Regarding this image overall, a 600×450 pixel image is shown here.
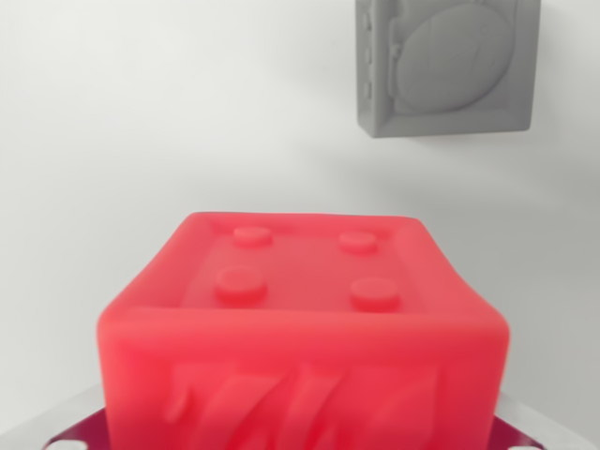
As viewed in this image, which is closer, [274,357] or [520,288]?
[274,357]

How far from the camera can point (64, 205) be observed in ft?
0.741

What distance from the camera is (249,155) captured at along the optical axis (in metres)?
0.219

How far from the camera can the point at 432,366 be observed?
0.222 ft

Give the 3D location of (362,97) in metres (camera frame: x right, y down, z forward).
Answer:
(0.022, -0.052, 0.193)

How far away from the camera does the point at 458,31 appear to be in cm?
15.5

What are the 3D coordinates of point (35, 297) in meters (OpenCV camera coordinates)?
(-0.136, 0.036, 0.240)

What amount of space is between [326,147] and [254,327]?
161 mm

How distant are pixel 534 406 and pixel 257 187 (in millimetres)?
188

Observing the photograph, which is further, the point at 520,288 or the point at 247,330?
the point at 520,288

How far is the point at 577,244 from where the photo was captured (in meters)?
0.230

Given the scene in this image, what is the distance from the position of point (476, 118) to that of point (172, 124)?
5.12 inches

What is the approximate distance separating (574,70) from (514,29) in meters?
0.071

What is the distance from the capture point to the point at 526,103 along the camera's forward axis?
162mm

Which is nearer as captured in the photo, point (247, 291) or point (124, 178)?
point (247, 291)

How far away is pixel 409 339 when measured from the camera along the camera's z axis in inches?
2.61

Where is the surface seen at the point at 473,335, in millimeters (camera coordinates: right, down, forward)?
(23, 15, 67)

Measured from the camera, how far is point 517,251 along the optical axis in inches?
9.09

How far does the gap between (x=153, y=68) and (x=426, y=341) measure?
7.30 inches

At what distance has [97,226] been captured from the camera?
0.229 metres

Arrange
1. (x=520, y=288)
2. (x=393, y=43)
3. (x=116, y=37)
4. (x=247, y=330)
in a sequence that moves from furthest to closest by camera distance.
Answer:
(x=520, y=288), (x=116, y=37), (x=393, y=43), (x=247, y=330)

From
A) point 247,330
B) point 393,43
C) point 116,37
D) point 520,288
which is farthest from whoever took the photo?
point 520,288
